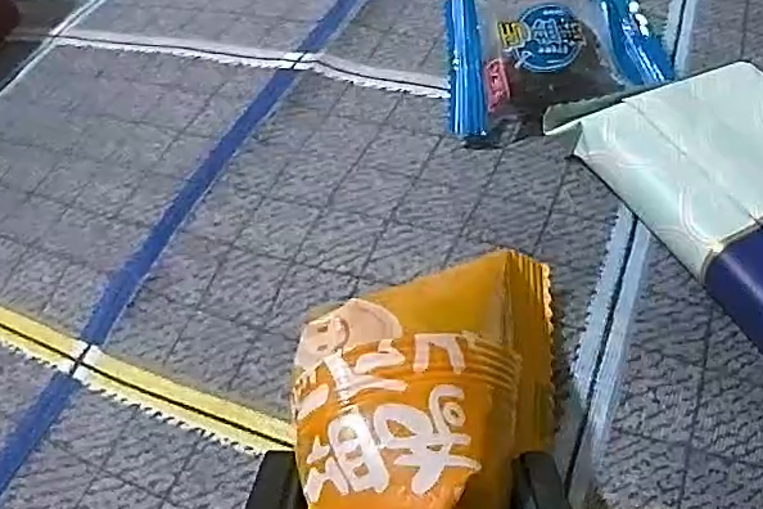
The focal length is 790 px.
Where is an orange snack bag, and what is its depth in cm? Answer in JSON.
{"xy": [424, 383], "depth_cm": 11.0}
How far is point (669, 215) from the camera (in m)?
0.155
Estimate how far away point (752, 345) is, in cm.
14.6
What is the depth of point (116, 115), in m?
0.221
